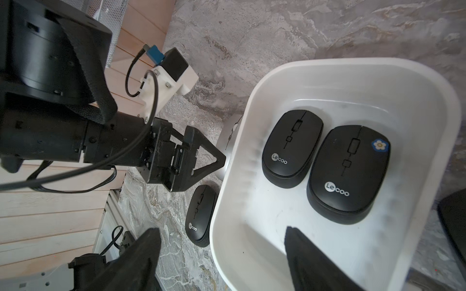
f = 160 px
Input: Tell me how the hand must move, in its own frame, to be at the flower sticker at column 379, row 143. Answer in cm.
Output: Head 14.7 centimeters right, 1.8 centimeters up and 7.7 centimeters forward.
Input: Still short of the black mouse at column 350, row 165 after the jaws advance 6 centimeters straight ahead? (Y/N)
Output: Y
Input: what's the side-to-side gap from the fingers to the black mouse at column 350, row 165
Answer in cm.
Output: 12.5 centimeters right, roughly.
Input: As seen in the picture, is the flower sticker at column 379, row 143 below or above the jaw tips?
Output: The flower sticker at column 379, row 143 appears above the jaw tips in the picture.
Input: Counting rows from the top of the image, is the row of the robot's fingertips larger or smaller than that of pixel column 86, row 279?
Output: The row number is smaller for the robot's fingertips.
